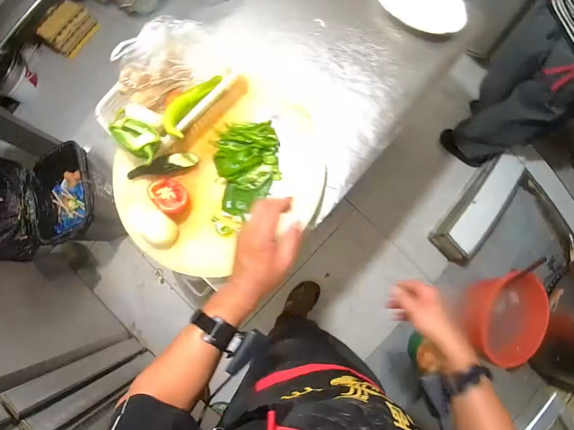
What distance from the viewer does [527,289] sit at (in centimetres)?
105.9

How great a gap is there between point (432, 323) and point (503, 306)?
900 millimetres

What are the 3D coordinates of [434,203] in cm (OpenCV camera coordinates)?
(71.7, -6.7, 151.2)

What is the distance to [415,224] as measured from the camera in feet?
4.909

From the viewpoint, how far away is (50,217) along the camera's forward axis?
1.108 meters

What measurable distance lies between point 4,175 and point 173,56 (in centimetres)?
97.4

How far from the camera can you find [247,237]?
43.1cm

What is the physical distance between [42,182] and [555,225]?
2.500 meters

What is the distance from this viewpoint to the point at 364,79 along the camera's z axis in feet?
2.189

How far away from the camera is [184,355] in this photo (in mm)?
372

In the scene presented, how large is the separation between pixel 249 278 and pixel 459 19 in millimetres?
777

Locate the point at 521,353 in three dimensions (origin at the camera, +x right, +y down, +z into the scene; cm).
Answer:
(109.9, 60.7, 115.7)

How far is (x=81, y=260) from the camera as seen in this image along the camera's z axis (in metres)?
1.354

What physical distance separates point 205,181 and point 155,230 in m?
0.131

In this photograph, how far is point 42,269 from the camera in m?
1.021

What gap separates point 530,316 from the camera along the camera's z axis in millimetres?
1101

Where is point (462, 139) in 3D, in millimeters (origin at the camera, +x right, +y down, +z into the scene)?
(836, -366, 1398)

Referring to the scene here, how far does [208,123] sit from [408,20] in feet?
1.715
